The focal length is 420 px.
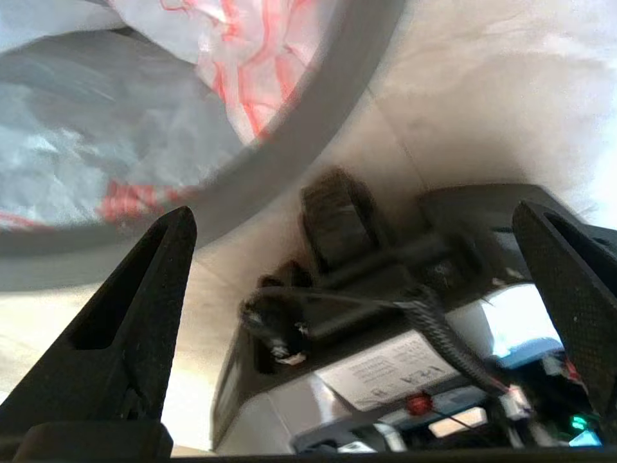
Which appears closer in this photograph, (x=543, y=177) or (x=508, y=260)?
(x=508, y=260)

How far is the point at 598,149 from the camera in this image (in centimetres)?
53.1

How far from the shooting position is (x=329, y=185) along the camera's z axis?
0.447m

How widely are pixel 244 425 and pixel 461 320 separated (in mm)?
206

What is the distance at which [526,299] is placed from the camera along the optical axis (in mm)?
297

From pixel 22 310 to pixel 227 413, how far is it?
15.17 inches

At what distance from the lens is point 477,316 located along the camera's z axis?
0.995 feet

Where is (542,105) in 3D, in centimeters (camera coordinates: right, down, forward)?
(27.6, -14.8, 48.0)

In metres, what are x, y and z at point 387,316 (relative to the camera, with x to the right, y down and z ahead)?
(0.061, 0.065, 0.315)

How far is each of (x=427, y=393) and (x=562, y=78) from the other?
381 millimetres

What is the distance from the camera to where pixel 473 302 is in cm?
29.5

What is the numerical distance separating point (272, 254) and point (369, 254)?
20.5 centimetres

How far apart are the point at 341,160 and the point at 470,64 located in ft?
0.569

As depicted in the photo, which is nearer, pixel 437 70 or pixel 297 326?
pixel 297 326

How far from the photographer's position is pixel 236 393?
1.151 ft

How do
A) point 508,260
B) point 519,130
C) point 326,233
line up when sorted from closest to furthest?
point 508,260
point 326,233
point 519,130

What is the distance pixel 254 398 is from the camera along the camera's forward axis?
0.334 meters

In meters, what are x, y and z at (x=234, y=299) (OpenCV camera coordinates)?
(-0.109, 0.101, 0.615)

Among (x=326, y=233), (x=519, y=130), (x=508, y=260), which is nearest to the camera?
(x=508, y=260)

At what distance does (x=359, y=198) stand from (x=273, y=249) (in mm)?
163

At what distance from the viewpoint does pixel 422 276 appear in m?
0.335

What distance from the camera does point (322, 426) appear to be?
35.6 centimetres
